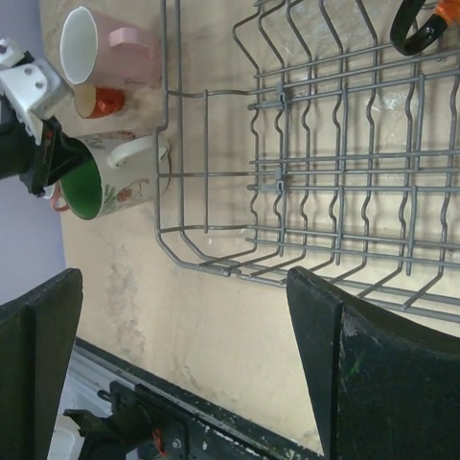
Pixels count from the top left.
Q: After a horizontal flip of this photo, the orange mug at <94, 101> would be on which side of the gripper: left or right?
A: Right.
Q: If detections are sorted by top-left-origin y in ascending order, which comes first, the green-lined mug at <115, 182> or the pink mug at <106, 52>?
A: The pink mug.
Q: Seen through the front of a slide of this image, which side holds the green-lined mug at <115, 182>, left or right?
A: Left.
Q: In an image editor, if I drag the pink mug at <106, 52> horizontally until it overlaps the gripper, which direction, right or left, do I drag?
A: Right.
